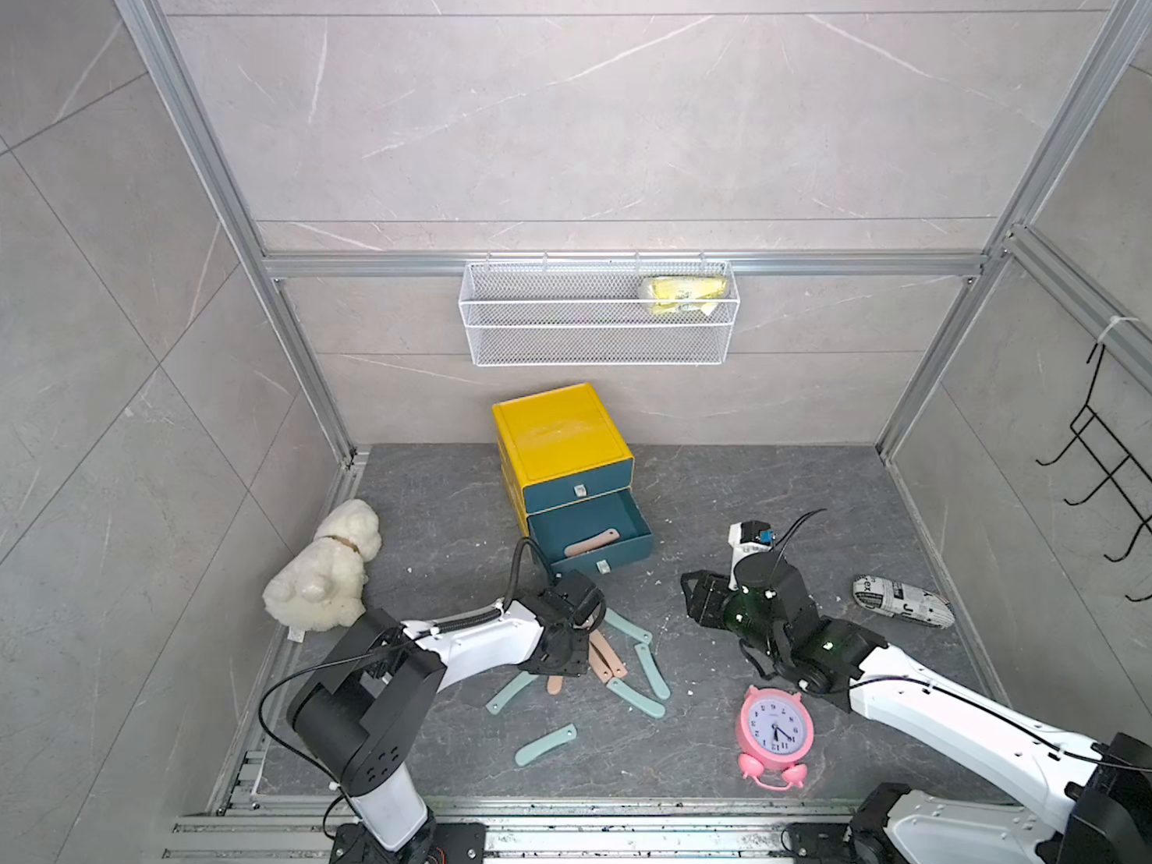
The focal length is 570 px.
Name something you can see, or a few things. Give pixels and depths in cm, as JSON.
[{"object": "white plush dog toy", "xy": [319, 589], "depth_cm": 86.9}]
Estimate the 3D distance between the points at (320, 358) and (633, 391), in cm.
61.8
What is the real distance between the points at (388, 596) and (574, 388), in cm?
49.9
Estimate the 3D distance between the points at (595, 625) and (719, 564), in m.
0.35
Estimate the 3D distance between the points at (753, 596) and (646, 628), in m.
0.37
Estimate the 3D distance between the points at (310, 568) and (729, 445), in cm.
85.2
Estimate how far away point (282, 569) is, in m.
0.95
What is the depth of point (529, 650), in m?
0.65
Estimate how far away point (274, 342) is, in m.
1.02
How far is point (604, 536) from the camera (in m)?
0.98
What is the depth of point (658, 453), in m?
1.23
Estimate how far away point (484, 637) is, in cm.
57.6
